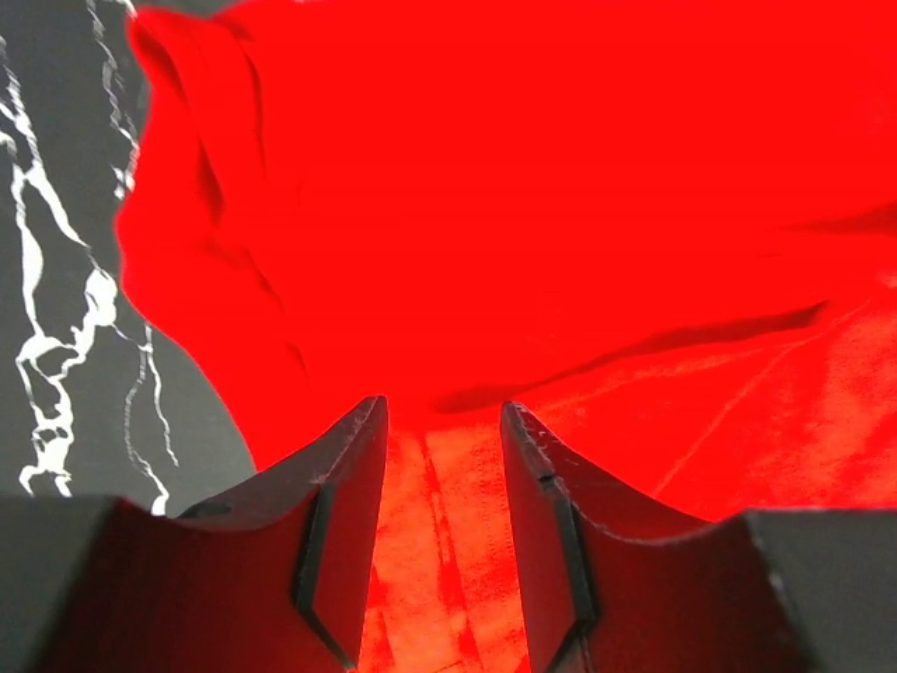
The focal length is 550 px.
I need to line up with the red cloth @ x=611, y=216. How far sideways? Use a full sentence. The arm's lateral step to align the jaws with the red cloth is 5.1cm to the right.
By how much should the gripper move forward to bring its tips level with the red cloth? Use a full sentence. Along where the gripper points, the separation between its tips and the red cloth is 5.6cm.
